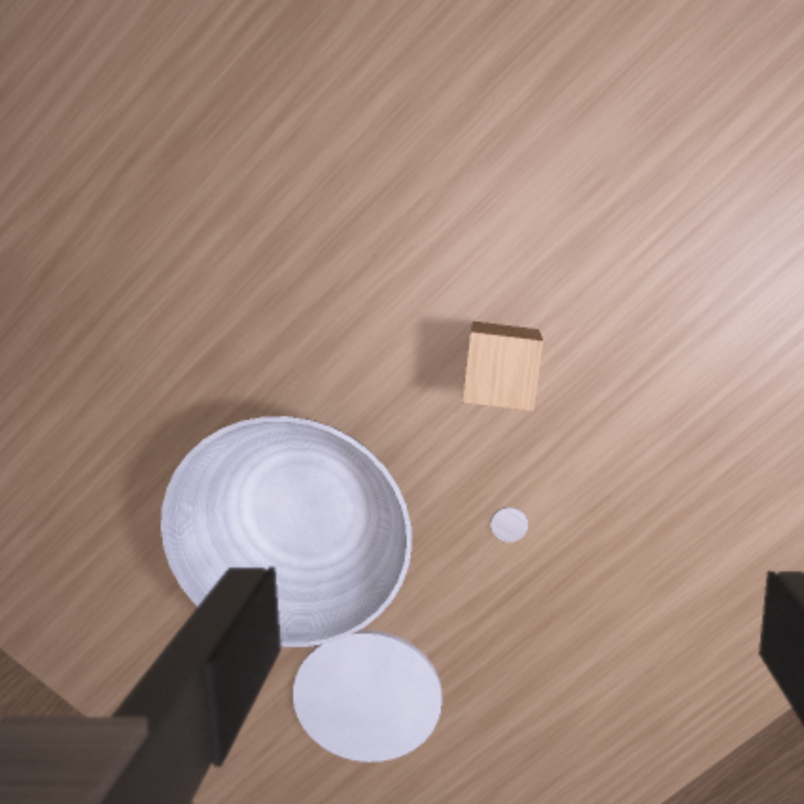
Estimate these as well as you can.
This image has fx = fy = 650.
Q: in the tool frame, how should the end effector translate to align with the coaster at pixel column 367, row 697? 9.2 cm left; 23.9 cm down
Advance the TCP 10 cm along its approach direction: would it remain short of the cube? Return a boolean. True
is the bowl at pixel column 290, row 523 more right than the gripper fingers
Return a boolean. False
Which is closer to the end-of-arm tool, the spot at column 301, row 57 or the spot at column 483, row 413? The spot at column 483, row 413
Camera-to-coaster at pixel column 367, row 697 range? 44.7 cm
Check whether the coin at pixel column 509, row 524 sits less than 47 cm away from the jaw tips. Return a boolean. True
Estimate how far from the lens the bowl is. 41.8 cm
